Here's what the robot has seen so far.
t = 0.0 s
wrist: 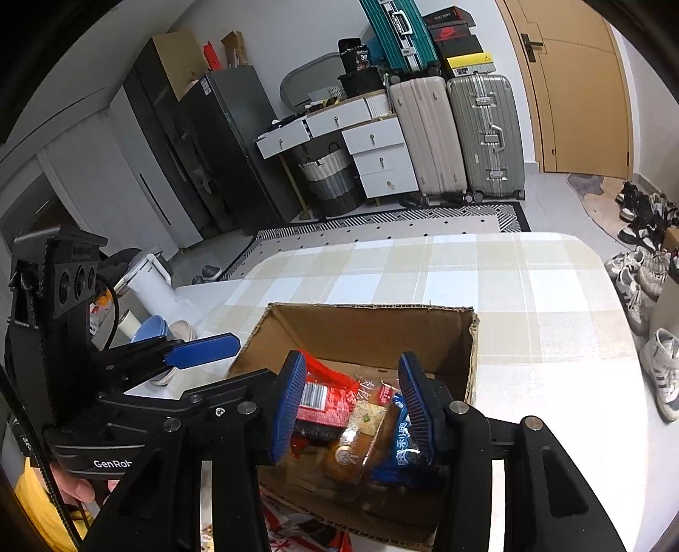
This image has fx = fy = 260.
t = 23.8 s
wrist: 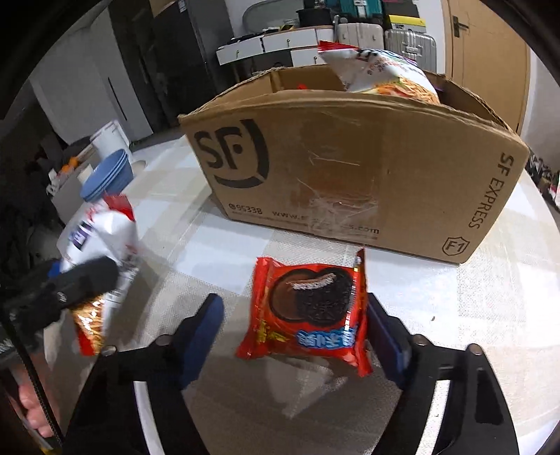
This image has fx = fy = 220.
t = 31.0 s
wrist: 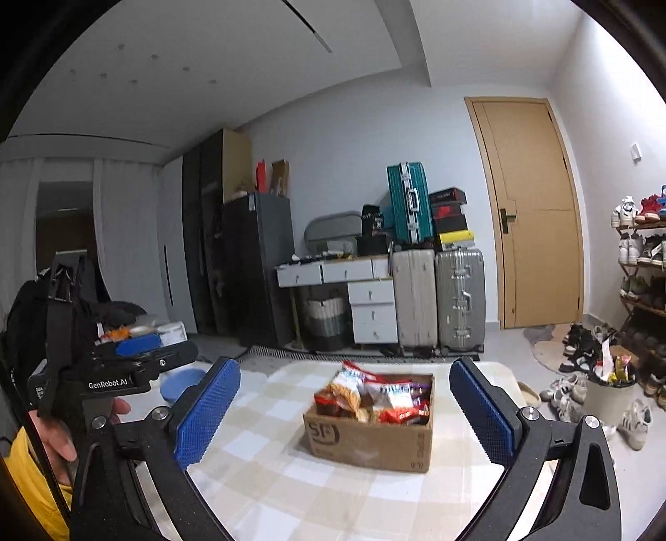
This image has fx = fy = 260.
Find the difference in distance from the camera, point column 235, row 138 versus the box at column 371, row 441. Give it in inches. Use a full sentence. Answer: With the box at column 371, row 441 set to zero depth, point column 235, row 138 sits at 94 inches.
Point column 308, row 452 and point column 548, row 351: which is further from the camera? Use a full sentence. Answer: Comparing point column 548, row 351 and point column 308, row 452, the more distant object is point column 548, row 351.
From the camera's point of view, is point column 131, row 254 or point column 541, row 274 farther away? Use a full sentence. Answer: From the camera's viewpoint, the farther of point column 541, row 274 and point column 131, row 254 is point column 131, row 254.
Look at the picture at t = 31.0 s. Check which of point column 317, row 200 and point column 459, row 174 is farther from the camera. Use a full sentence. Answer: Looking at point column 317, row 200 and point column 459, row 174, the one further back is point column 317, row 200.
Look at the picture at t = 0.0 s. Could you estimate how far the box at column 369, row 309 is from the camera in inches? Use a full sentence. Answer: From the lens, the box at column 369, row 309 is about 9 inches away.
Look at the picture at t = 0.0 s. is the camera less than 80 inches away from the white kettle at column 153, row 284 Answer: yes
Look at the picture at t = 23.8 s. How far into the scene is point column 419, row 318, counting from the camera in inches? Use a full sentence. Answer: The z-distance from the camera to point column 419, row 318 is 5 inches.
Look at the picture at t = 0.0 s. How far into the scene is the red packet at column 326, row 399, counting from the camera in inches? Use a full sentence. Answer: The camera sees the red packet at column 326, row 399 at a depth of 8 inches.
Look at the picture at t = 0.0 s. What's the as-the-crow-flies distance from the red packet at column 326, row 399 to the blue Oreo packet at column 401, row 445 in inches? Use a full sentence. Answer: Measured point to point, the red packet at column 326, row 399 and the blue Oreo packet at column 401, row 445 are 3 inches apart.
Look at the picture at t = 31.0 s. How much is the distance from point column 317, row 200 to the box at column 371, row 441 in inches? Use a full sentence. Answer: The Euclidean distance from point column 317, row 200 to the box at column 371, row 441 measures 108 inches.
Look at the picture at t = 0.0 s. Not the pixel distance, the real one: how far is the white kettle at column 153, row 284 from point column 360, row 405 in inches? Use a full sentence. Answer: The direct distance between the white kettle at column 153, row 284 and point column 360, row 405 works out to 42 inches.
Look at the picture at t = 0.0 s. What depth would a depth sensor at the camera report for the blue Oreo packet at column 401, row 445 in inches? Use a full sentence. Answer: Seen from the camera, the blue Oreo packet at column 401, row 445 lies at a depth of 7 inches.
